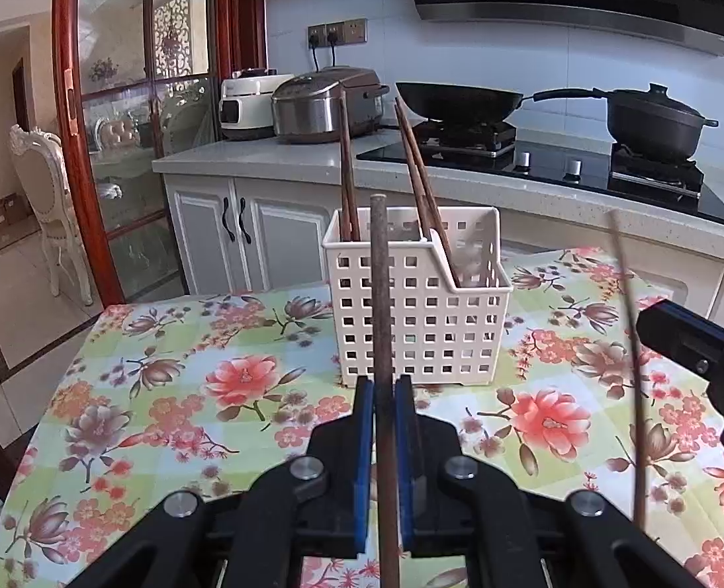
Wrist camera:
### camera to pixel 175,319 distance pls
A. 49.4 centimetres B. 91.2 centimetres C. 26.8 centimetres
A. 49.4 centimetres

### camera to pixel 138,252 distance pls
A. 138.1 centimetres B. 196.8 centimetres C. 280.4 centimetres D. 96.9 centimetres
A. 138.1 centimetres

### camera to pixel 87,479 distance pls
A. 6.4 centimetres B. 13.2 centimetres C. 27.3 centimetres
C. 27.3 centimetres

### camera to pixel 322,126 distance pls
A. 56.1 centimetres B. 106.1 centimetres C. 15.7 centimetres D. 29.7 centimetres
B. 106.1 centimetres

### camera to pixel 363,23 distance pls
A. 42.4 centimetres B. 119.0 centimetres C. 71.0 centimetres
B. 119.0 centimetres

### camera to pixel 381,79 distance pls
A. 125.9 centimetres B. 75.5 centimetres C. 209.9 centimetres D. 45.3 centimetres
A. 125.9 centimetres

